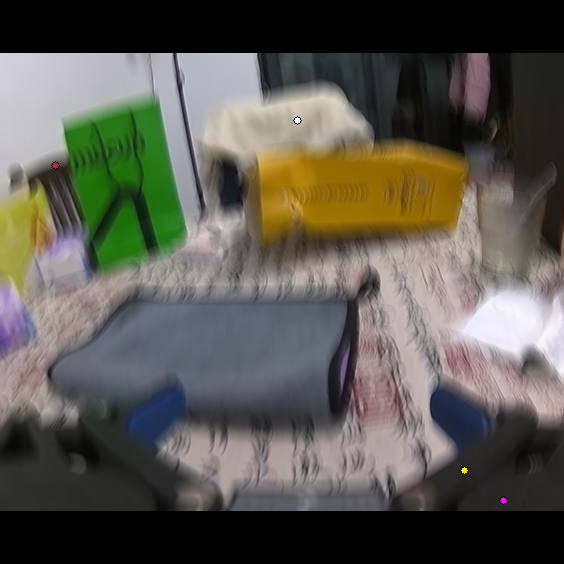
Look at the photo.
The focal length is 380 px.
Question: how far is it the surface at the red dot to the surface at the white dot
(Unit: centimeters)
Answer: Estimated: 89 centimeters.

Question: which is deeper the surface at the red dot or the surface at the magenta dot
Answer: The surface at the red dot is deeper.

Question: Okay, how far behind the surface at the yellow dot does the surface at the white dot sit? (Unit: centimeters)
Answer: by 128 centimeters

